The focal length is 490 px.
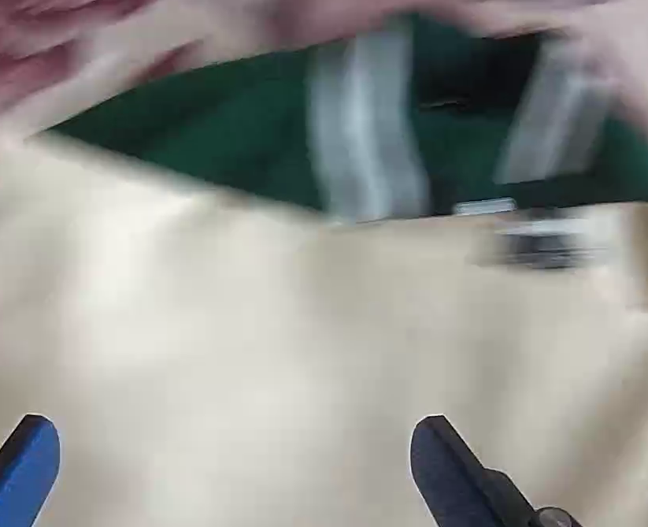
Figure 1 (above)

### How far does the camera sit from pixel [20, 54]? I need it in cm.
30.3

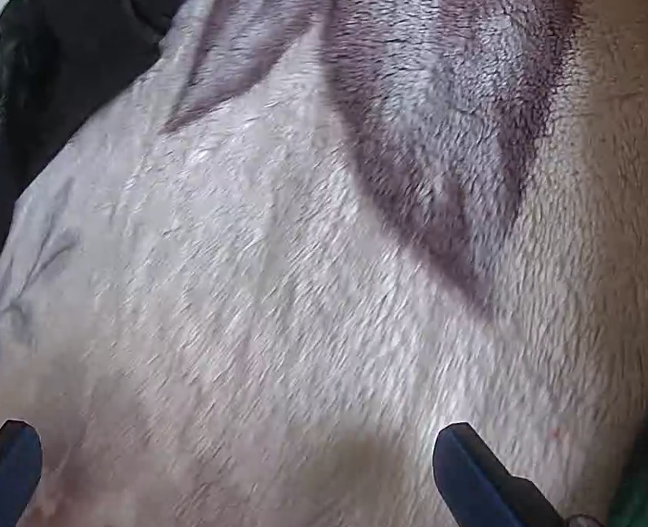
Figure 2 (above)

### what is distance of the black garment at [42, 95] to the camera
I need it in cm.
25.6

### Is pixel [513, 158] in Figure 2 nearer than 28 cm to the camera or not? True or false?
true

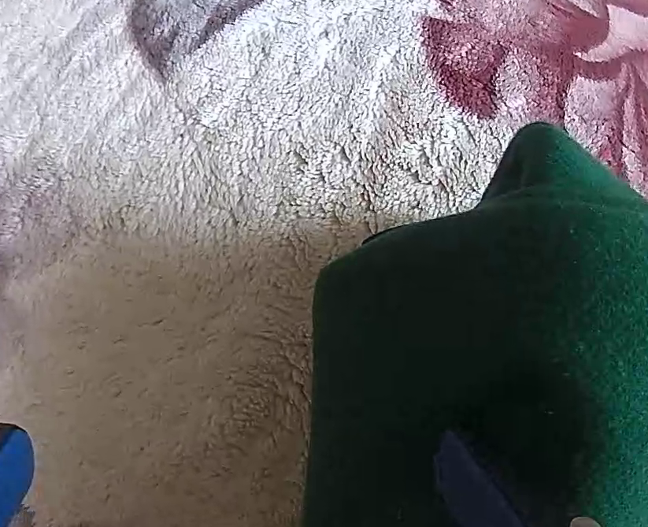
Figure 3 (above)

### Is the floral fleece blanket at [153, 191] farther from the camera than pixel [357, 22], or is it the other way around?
pixel [357, 22]

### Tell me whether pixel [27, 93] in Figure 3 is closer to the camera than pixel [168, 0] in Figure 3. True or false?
true

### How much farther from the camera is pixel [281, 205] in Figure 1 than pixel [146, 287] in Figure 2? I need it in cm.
7.2

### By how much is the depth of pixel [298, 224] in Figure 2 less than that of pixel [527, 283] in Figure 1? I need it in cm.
10.4

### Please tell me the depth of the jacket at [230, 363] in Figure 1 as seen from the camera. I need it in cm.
23.5

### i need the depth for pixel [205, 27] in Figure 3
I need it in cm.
25.4

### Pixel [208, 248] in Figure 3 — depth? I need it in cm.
20.6

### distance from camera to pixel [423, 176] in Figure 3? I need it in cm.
23.2

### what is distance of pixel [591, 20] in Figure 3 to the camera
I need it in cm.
31.3

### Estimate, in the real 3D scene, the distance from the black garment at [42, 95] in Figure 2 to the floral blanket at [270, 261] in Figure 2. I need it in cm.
21.0

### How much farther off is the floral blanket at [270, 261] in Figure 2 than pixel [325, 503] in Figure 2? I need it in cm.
3.5

